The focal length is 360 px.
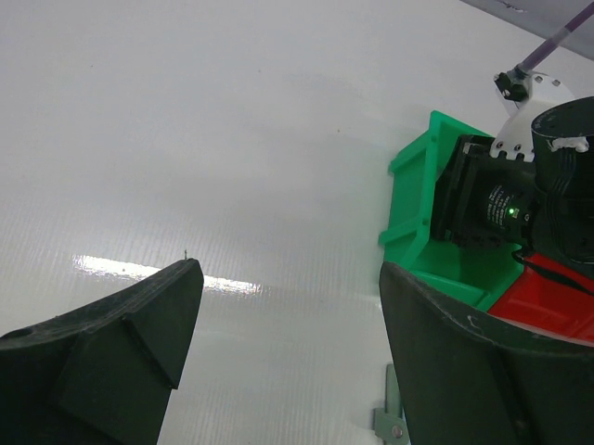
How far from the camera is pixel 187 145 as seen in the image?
14.15 inches

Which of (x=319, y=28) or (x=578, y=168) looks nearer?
(x=578, y=168)

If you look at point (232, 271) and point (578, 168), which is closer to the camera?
point (578, 168)

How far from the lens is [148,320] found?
9.8 centimetres

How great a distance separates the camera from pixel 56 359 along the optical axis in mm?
62

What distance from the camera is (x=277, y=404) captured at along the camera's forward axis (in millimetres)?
319

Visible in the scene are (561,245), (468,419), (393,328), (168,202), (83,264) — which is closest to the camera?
(468,419)

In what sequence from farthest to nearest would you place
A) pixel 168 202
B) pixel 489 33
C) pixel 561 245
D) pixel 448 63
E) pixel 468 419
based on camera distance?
1. pixel 489 33
2. pixel 448 63
3. pixel 168 202
4. pixel 561 245
5. pixel 468 419

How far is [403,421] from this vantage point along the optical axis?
32.6cm

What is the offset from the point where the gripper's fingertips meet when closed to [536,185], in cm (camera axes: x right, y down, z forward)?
(16.2, -4.1, 8.7)

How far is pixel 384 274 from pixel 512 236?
0.19 metres

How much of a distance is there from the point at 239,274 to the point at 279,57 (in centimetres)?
25.8

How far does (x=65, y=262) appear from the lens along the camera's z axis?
30.0 cm

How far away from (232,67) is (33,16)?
7.58 inches

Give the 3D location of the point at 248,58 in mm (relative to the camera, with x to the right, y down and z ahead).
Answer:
(-58, -186, 409)

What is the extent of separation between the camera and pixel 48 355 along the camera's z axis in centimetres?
6.0

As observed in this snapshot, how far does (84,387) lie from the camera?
2.76 inches

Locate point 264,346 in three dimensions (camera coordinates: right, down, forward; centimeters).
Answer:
(-3.2, 11.3, 32.9)

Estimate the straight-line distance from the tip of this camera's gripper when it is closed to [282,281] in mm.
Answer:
205

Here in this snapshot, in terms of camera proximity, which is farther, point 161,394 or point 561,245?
point 561,245

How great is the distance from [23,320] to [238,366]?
0.573 ft

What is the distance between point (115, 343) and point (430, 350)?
7.4cm

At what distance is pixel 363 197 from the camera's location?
40.4 cm

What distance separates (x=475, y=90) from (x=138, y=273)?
494 millimetres

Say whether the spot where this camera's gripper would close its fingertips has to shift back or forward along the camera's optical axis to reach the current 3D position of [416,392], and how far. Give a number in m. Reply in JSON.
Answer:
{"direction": "back", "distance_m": 0.051}

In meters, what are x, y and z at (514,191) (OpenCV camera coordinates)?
(0.165, -0.024, 0.274)

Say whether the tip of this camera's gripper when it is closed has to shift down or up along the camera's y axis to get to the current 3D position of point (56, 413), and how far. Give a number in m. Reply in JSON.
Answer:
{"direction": "down", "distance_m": 0.018}
